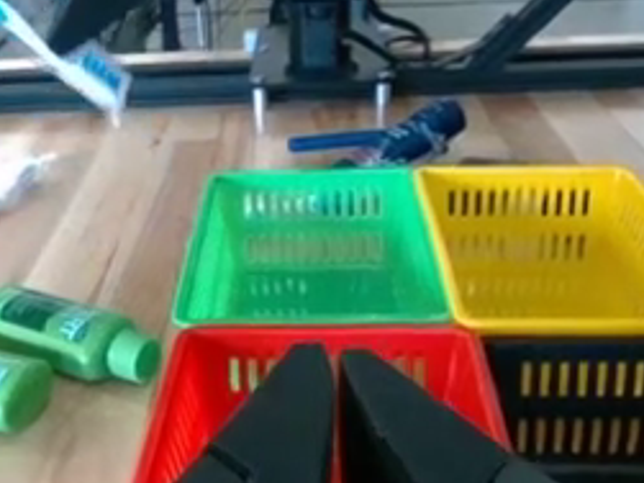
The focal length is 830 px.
Looking at the spot at (468, 232) and the spot at (44, 414), the one further back is the spot at (468, 232).
The direct distance between the spot at (44, 414) and the spot at (558, 6) works out to 54.7 centimetres.
The distance of the spot at (6, 204) from the spot at (337, 296) is about 26.2 centimetres.
In this image, the depth of the spot at (337, 296) is roughly 44.9 centimetres.
Measured in 3D, the distance from the spot at (44, 384) to the spot at (260, 340) is 11.3 centimetres.
Depth-wise, the spot at (558, 6) exceeds the spot at (44, 384) by 35.0 centimetres.
When the spot at (260, 340) and the spot at (6, 204) are compared by distance to the camera, the closer is the spot at (260, 340).
